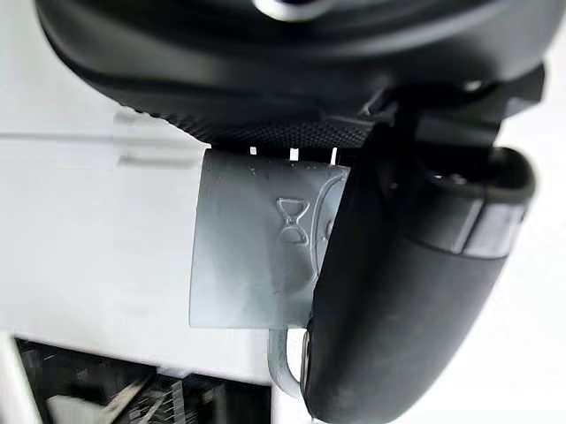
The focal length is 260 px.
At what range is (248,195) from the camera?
8.7cm

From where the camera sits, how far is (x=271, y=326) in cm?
8.8

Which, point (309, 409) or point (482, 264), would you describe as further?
point (309, 409)

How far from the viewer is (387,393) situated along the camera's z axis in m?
0.061

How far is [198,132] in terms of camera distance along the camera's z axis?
8.1cm

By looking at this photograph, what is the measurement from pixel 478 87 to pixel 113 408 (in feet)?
2.219

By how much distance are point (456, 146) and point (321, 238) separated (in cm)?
4.8

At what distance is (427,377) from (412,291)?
0.087 feet

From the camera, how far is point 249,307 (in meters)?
0.089

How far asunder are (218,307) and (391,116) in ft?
0.249

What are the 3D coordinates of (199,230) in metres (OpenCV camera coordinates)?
(-0.031, 0.003, 0.086)

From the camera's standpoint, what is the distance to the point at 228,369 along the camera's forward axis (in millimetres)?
484

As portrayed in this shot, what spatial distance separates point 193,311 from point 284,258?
0.036m

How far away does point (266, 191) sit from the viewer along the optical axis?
8.8 centimetres

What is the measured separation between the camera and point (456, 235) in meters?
0.044

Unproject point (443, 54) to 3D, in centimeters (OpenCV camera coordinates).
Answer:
(2.2, -2.6, 4.0)

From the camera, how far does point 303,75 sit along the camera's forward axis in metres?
0.043

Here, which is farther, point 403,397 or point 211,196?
point 211,196

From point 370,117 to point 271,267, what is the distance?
0.055 metres

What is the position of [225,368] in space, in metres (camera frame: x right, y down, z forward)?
(-0.128, 0.269, 0.485)

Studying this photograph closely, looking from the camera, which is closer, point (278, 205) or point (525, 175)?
point (525, 175)
